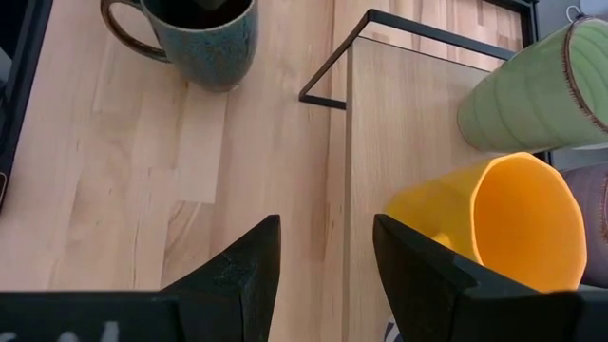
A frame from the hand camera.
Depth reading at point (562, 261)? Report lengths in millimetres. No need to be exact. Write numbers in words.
one hundred eighty-seven millimetres

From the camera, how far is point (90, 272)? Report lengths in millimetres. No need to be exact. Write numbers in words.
three hundred four millimetres

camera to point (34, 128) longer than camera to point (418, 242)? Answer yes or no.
yes

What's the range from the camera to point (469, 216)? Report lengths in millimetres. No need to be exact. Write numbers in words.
one hundred sixty-one millimetres

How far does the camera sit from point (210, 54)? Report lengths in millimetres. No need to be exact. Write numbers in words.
two hundred sixty-six millimetres

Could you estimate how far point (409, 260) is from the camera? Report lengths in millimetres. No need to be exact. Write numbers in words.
seventy-seven millimetres

